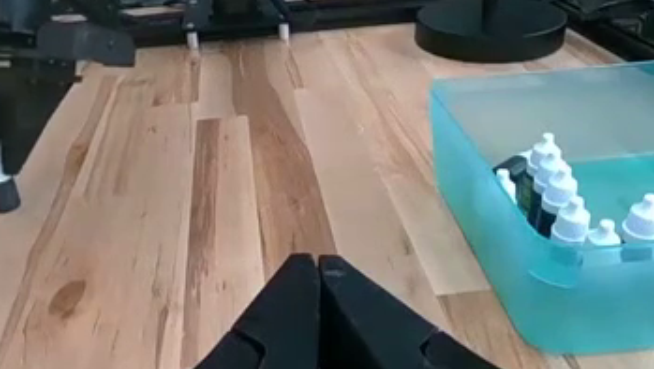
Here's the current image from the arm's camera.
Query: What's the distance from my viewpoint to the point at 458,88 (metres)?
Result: Depth: 0.408 m.
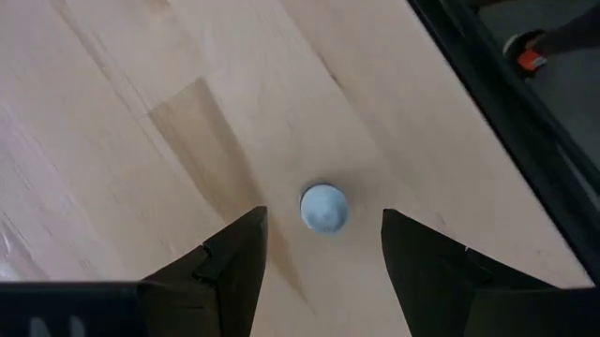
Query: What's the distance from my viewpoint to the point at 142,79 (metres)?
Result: Depth: 0.146 m.
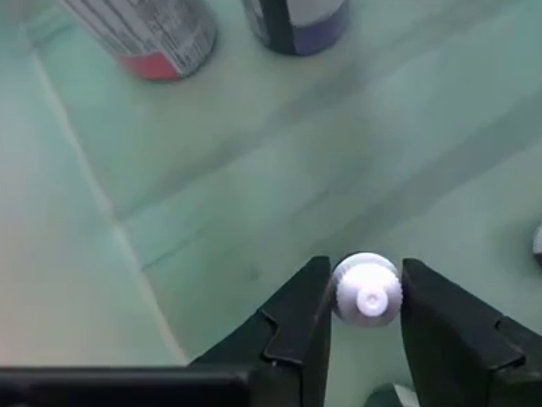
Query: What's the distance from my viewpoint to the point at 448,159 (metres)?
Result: Depth: 0.139 m.
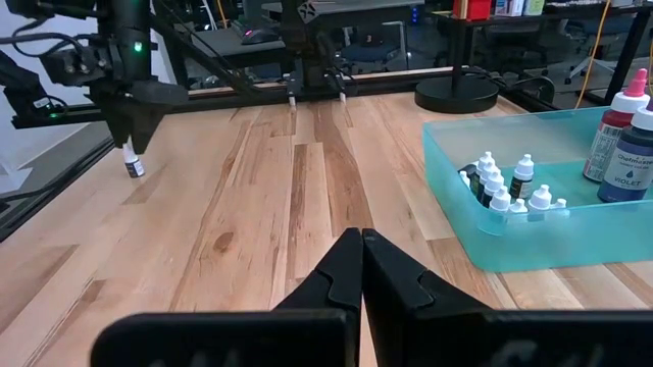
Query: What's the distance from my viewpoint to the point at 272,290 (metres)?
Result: Depth: 0.277 m.
